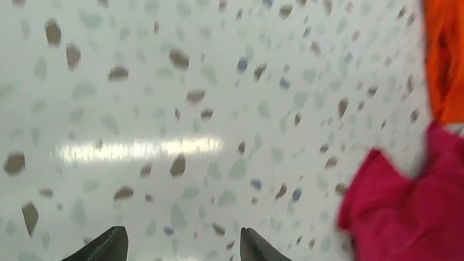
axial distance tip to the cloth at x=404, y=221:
16.9 centimetres
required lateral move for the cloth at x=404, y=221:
right
